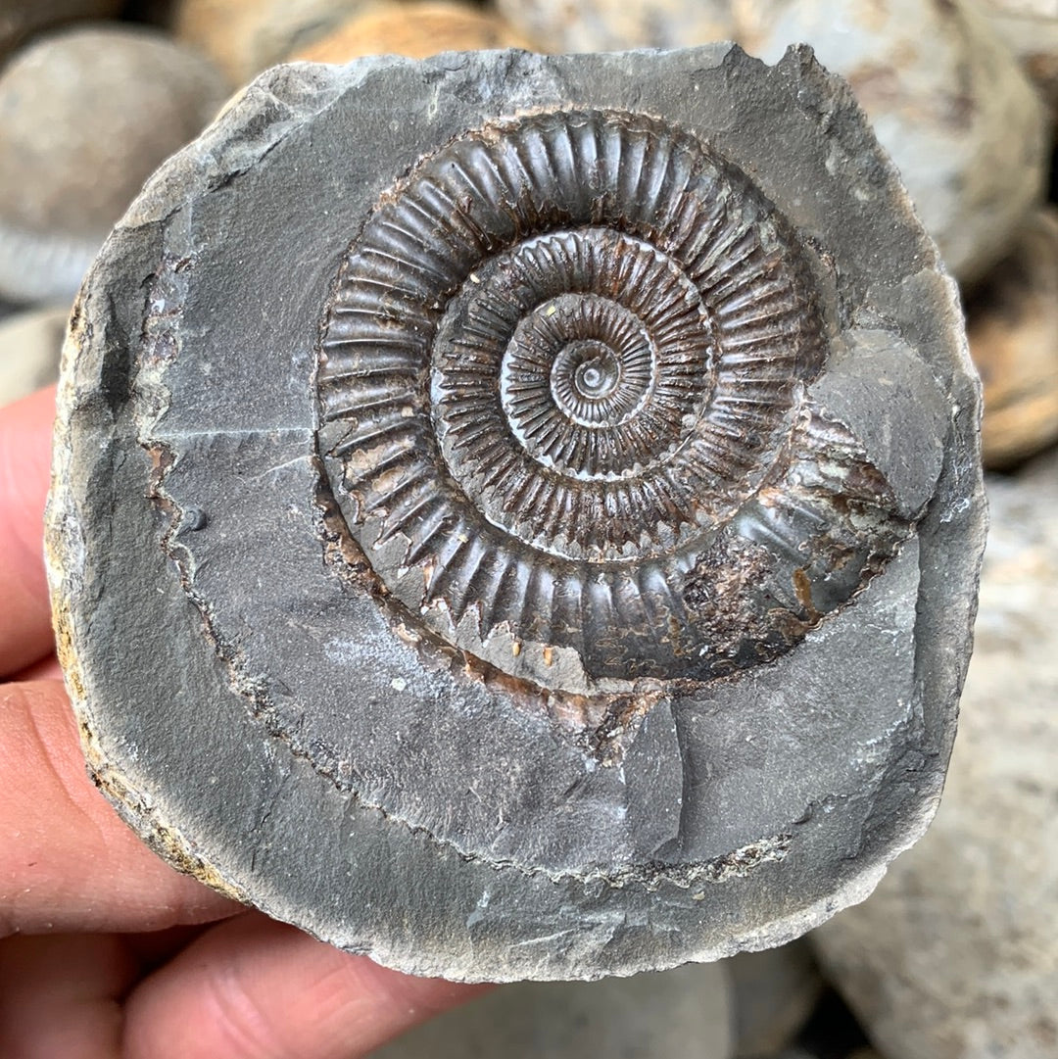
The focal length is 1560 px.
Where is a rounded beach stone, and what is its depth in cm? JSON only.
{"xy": [525, 509], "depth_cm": 12.5}
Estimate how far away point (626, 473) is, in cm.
12.6
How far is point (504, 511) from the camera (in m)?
0.125
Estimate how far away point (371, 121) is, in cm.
12.8
